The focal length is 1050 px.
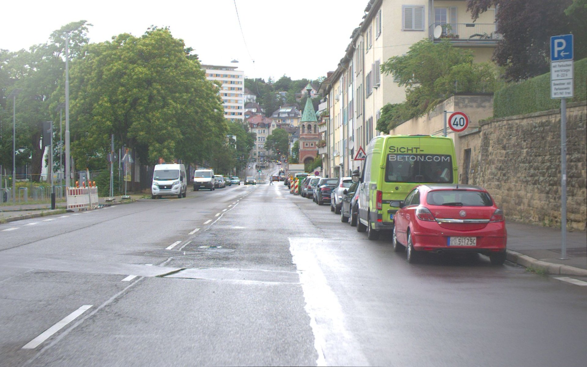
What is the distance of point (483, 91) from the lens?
4139 cm

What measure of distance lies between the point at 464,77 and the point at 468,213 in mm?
24852

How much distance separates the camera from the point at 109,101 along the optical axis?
7724 centimetres

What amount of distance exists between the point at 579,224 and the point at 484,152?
12.9 meters

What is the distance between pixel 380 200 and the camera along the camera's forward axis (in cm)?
2468

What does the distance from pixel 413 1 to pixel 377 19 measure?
845 centimetres

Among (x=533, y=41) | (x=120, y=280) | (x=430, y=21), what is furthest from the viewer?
(x=430, y=21)

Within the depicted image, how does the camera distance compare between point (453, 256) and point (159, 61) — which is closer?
point (453, 256)

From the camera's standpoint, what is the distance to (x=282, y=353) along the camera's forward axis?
8.87 meters

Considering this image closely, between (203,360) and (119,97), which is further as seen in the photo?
(119,97)

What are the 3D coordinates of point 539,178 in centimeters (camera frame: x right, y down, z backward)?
(698, -3, -2953)

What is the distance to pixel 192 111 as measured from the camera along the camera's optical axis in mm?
79321

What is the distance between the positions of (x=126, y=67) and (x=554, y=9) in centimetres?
4876

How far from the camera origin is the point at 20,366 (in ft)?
26.7

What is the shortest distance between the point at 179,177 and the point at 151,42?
1191cm

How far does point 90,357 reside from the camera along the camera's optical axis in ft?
28.2

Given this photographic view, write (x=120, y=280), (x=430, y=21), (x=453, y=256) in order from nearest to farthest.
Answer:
(x=120, y=280), (x=453, y=256), (x=430, y=21)

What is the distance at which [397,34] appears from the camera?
6802cm

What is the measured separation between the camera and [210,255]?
19.3 m

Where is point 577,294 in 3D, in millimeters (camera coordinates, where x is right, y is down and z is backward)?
(3659, 1454, -13407)

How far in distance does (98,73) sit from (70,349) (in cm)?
7105

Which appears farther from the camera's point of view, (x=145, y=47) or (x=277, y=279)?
(x=145, y=47)

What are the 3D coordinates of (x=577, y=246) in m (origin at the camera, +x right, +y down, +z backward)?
(5.33, 1.25, -19.53)
